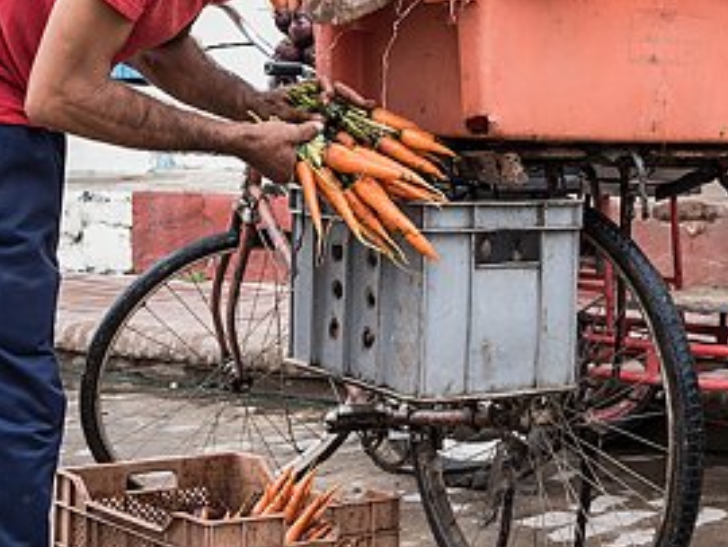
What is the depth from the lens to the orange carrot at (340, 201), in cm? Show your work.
Opposite edges: (316, 167), (371, 245)
Physical size parallel to the image plane ≈ 16.8 cm
Size in pixels = √((371 − 316)² + (245 − 167)²) = 95 px
Focal length ≈ 1720 px
Distance from the camera = focal length × physical size ÷ size in pixels = 1720 × 16.8 ÷ 95 = 304.2 cm
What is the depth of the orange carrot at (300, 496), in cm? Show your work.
Opposite edges: (314, 478), (283, 517)
Physical size parallel to the image plane ≈ 9.4 cm
Size in pixels = √((314 − 283)² + (517 − 478)²) = 50 px
Distance from the camera = focal length × physical size ÷ size in pixels = 1720 × 9.4 ÷ 50 = 323.4 cm
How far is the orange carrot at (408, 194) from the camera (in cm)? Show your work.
Opposite edges: (378, 186), (444, 198)
Physical size parallel to the image plane ≈ 12.1 cm
Size in pixels = √((444 − 378)² + (198 − 186)²) = 67 px
Distance from the camera = focal length × physical size ÷ size in pixels = 1720 × 12.1 ÷ 67 = 310.6 cm
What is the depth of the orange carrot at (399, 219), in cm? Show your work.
Opposite edges: (356, 179), (434, 260)
Physical size parallel to the image plane ≈ 19.8 cm
Size in pixels = √((434 − 356)² + (260 − 179)²) = 112 px
Distance from the camera = focal length × physical size ÷ size in pixels = 1720 × 19.8 ÷ 112 = 304.1 cm
